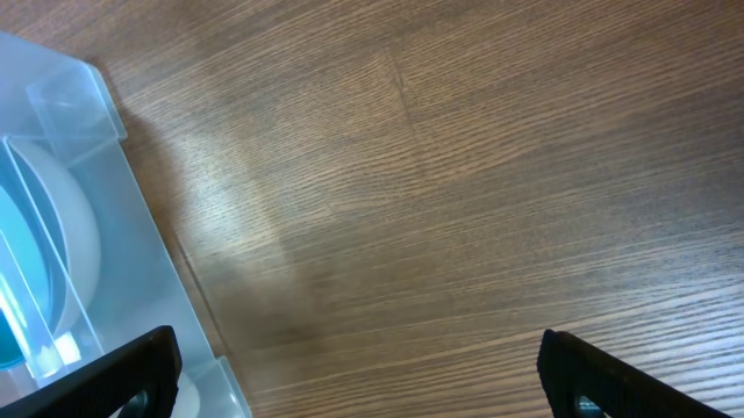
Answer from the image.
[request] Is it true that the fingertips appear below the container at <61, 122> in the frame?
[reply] Yes.
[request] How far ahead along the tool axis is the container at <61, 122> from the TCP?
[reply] 7.3 inches in the pointing direction.
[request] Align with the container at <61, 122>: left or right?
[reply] The answer is left.
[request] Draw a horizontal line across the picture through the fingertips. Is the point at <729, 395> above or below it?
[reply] The point at <729, 395> appears below the fingertips in the picture.
